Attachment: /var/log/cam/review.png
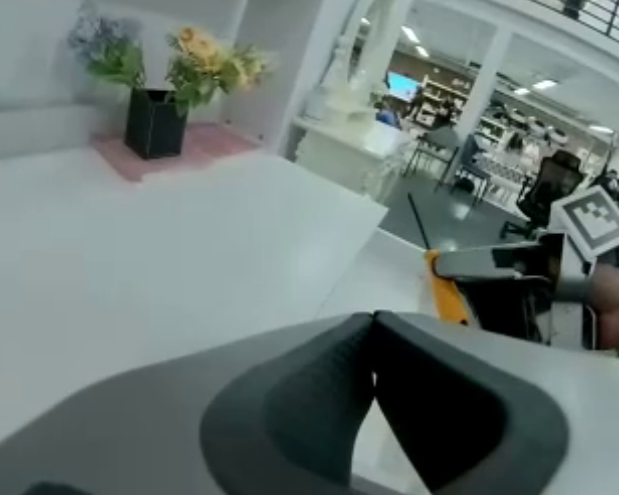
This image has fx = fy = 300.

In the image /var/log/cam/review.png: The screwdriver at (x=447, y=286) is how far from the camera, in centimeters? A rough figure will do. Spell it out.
Twenty-seven centimetres.

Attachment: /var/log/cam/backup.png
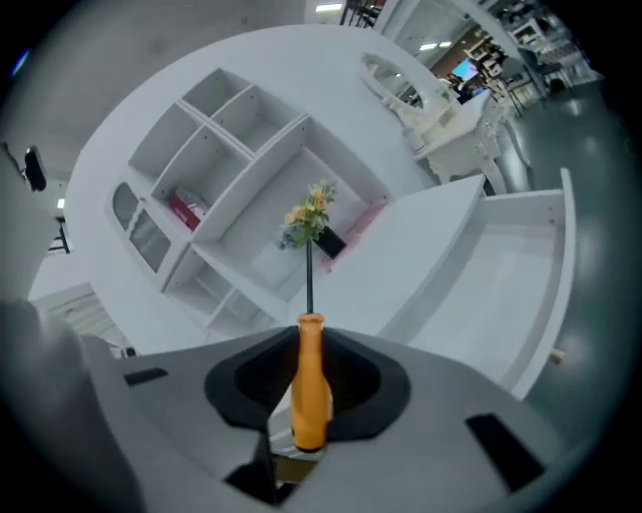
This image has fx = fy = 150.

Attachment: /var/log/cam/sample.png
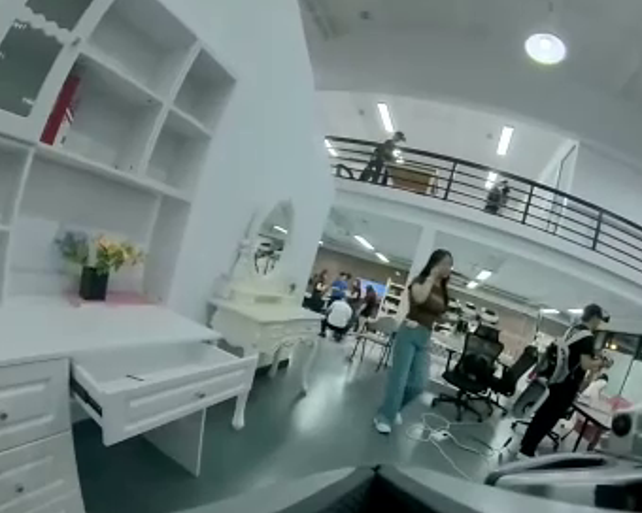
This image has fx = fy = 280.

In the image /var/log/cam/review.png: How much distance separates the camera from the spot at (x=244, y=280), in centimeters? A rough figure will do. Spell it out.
Forty-three centimetres.

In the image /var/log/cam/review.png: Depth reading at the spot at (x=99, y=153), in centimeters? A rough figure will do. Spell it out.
Fifty-five centimetres.

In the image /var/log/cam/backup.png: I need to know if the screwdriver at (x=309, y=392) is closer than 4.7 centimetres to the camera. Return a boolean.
False

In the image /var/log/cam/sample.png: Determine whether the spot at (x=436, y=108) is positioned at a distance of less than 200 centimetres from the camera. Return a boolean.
False

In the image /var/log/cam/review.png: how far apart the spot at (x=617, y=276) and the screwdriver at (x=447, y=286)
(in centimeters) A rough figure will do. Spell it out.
Sixteen centimetres.

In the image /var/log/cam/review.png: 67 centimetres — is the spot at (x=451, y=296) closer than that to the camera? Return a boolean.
True

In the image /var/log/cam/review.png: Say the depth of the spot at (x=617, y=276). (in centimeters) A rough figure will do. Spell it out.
Nineteen centimetres.

